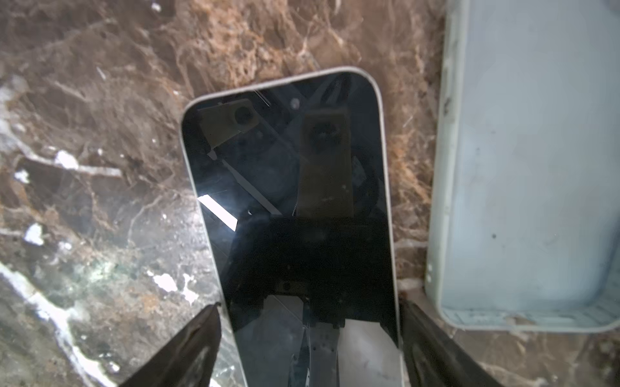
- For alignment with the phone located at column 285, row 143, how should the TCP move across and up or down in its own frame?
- left by 0.8 cm, then up by 6.5 cm
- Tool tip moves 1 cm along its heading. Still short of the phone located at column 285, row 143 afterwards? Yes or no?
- yes
